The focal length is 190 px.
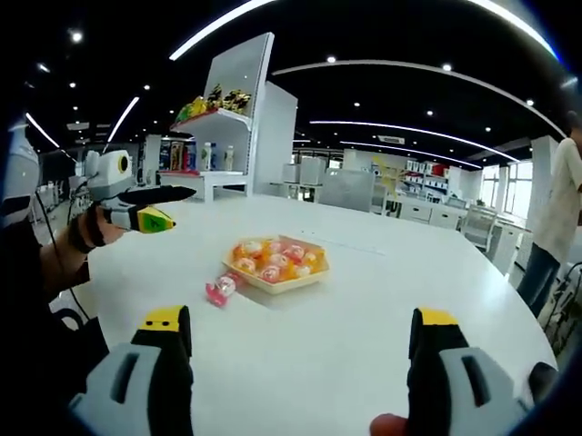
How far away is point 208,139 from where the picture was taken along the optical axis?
1.27 meters

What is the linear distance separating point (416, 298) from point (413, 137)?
20.015 ft

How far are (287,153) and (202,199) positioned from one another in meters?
2.72

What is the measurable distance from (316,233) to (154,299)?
0.50 m

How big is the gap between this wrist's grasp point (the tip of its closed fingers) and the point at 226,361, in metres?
0.14

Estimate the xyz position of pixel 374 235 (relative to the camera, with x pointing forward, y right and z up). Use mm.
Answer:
(657, 272, -60)

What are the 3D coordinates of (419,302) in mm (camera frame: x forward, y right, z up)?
(280, 223, -154)

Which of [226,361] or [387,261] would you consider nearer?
[226,361]

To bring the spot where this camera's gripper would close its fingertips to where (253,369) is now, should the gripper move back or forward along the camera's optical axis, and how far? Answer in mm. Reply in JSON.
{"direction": "forward", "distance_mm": 26}

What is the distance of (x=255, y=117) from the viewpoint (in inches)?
45.02

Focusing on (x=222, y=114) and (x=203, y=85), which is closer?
(x=222, y=114)

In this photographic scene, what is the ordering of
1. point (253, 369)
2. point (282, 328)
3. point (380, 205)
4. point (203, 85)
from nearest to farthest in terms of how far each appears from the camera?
point (253, 369) < point (282, 328) < point (380, 205) < point (203, 85)

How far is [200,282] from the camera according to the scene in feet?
0.97

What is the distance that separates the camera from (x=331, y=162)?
5365 millimetres

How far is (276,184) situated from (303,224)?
2303 millimetres

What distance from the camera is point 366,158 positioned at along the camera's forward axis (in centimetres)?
526.8

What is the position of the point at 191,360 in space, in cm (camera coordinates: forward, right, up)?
(14.4, -11.9, -15.6)

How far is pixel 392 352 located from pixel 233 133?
137.8 cm

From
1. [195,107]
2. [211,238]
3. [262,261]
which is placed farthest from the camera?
[195,107]

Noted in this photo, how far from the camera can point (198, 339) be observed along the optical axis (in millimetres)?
178

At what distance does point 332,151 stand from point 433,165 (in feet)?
10.87

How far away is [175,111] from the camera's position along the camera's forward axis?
12.813 feet

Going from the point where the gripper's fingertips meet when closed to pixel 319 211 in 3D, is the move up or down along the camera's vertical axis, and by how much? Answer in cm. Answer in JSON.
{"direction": "up", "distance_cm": 9.7}

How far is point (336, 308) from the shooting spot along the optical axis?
27.4 cm

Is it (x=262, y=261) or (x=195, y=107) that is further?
(x=195, y=107)

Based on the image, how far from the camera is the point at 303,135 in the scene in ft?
17.30

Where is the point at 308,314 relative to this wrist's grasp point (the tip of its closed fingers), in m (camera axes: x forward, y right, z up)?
(0.129, 0.003, -0.085)
